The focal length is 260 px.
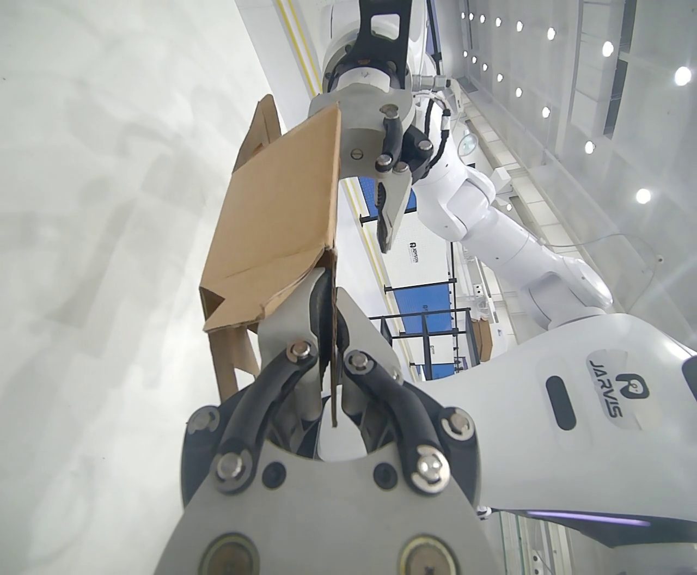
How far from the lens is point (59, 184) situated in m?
0.180

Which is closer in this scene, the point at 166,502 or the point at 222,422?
the point at 222,422

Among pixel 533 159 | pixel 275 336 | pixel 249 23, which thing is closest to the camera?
pixel 275 336

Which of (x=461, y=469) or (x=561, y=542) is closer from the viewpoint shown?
(x=461, y=469)

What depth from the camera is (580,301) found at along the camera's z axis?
0.439m

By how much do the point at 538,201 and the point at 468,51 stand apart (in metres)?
3.775

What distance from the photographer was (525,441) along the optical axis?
327 mm

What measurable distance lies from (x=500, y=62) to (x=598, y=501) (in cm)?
768.7

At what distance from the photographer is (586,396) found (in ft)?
0.964

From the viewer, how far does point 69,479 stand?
164mm

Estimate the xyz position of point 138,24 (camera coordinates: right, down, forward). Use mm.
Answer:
(-207, -284, 245)

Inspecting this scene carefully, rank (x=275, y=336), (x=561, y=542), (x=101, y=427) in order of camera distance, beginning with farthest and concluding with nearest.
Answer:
(x=561, y=542), (x=101, y=427), (x=275, y=336)

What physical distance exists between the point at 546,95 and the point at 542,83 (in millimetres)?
238

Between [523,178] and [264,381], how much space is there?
22.108 ft

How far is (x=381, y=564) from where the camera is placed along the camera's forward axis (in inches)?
1.74

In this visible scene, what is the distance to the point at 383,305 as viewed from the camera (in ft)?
13.618

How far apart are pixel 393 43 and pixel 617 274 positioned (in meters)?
5.350

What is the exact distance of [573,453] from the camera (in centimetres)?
28.3

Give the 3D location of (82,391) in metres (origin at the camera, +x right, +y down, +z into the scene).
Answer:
(-0.187, 0.075, 0.183)

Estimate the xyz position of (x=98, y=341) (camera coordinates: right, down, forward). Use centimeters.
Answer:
(-18.7, 4.0, 19.8)

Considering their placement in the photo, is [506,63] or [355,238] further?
[506,63]

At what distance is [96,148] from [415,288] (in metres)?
4.181

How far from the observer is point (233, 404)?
0.079 metres
